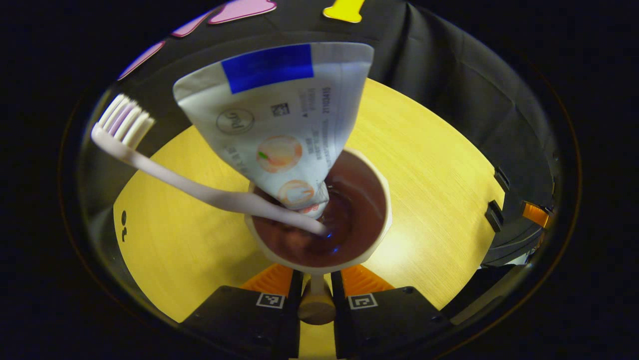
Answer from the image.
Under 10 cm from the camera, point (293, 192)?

Yes

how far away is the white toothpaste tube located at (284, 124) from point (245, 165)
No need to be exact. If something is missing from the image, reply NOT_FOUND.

2 cm

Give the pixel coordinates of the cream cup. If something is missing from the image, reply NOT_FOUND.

(371, 249)

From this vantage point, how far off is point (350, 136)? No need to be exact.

29 cm

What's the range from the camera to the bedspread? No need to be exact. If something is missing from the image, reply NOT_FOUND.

NOT_FOUND

